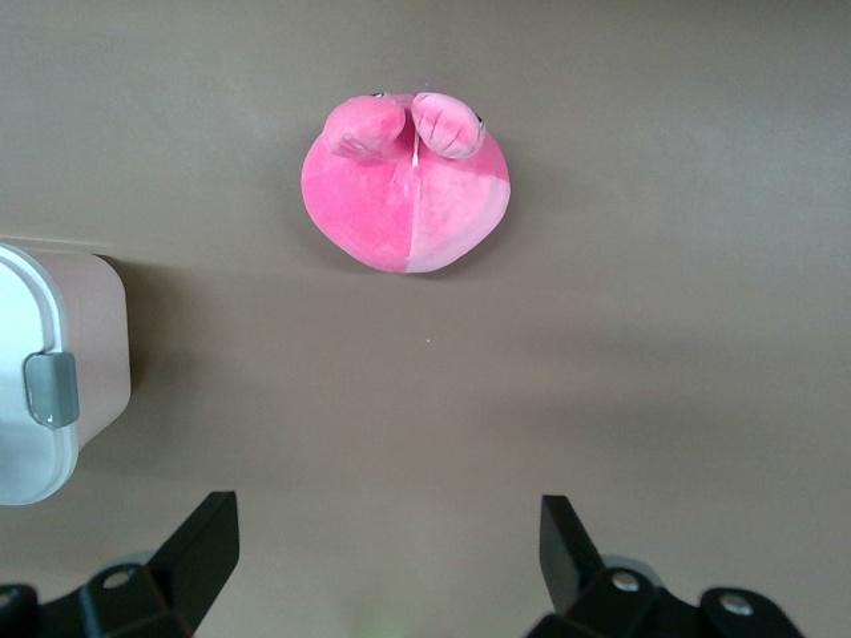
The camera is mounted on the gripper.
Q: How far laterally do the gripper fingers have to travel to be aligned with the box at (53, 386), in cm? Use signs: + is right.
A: -28.6
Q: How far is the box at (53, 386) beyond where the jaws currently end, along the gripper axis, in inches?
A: 9.6
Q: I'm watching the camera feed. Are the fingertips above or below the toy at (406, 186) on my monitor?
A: below
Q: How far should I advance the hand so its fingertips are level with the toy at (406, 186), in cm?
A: 24.6
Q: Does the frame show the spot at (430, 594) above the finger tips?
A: no
